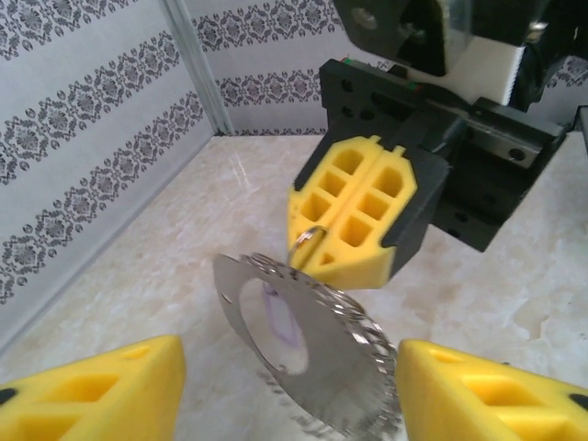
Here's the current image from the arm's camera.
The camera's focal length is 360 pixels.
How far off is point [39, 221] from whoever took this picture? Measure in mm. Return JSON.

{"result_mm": 572}

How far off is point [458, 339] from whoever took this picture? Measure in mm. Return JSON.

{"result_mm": 359}

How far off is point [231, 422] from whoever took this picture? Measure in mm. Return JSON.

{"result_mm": 357}

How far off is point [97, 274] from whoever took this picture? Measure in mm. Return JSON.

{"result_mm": 587}

